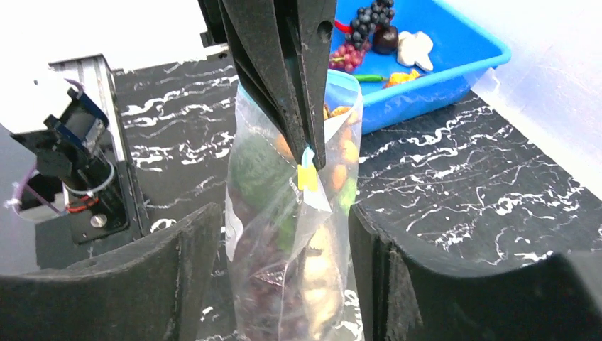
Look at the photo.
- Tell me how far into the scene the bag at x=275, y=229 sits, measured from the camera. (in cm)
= 21.8
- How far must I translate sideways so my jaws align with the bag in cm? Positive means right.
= -1.0
